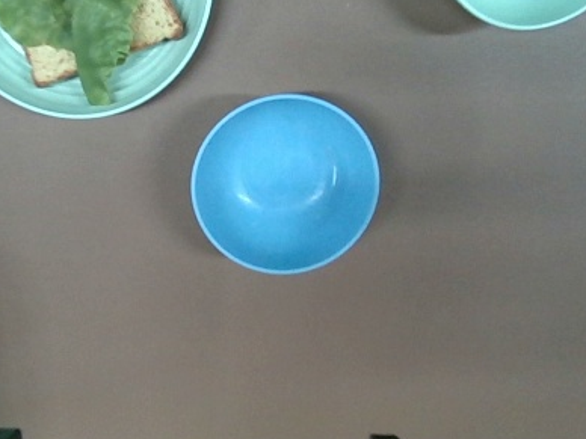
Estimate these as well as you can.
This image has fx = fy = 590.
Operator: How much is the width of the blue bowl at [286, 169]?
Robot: Approx. 13.5 centimeters.
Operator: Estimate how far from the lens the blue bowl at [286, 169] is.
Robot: Approx. 46.2 centimeters.
